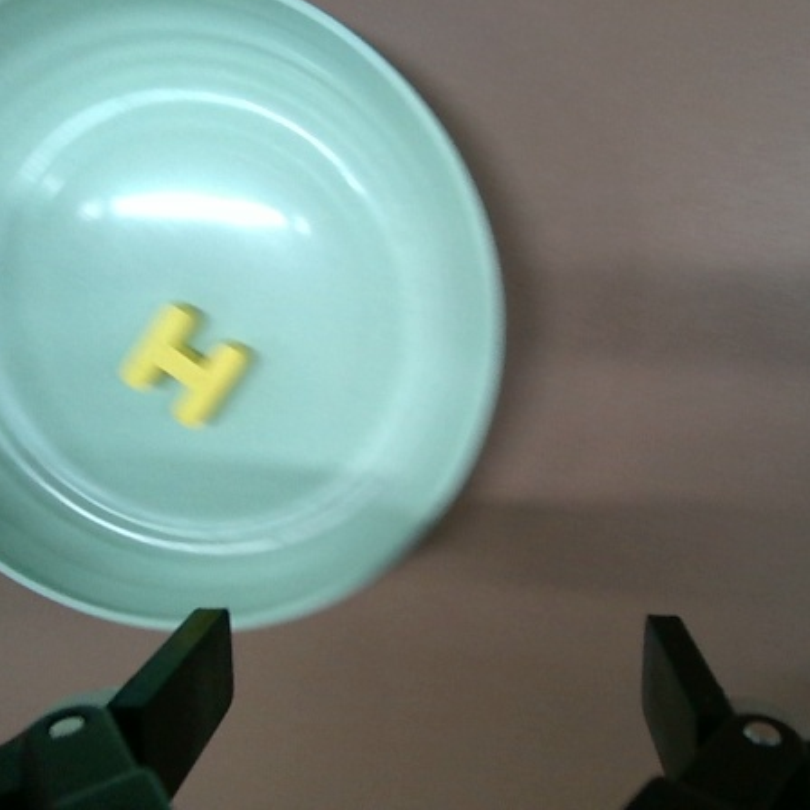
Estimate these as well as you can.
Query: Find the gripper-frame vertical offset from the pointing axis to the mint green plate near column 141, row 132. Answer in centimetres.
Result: 13 centimetres up
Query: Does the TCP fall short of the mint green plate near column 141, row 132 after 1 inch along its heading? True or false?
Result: true
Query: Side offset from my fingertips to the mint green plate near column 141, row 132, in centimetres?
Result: 10 centimetres left
